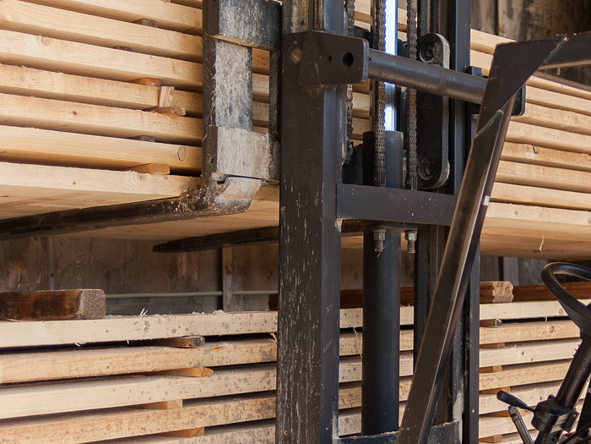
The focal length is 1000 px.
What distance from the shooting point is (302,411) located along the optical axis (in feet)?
10.2

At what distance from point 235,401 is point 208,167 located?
85 cm

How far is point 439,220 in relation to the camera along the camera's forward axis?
3.44 metres

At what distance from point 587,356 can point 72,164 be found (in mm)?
1657

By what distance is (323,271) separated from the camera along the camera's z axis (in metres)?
3.09

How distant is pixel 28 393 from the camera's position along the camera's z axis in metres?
3.05

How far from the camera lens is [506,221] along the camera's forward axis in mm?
4316

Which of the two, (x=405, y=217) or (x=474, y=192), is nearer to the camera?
(x=474, y=192)

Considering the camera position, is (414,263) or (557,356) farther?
(557,356)

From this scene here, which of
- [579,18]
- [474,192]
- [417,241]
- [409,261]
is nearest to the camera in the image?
[474,192]

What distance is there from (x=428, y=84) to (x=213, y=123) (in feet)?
2.32

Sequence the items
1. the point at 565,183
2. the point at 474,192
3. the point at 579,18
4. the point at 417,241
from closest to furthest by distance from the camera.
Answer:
the point at 474,192 → the point at 417,241 → the point at 565,183 → the point at 579,18

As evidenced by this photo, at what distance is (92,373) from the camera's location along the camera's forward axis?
3209 mm

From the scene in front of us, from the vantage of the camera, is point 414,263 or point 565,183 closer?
point 414,263

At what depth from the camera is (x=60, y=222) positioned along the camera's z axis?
3882mm

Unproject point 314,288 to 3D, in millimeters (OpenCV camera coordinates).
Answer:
(61, 208, 3110)

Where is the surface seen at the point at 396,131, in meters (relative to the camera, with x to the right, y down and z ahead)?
(0.35, -0.31, 3.42)

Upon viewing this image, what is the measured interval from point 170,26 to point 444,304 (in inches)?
57.3

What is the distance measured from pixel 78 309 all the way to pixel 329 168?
888 millimetres

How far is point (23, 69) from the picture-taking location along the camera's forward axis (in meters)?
3.01

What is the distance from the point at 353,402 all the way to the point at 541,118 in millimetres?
1728

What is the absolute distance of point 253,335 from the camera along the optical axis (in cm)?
379

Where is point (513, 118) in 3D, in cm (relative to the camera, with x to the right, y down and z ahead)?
(96, -46, 433)
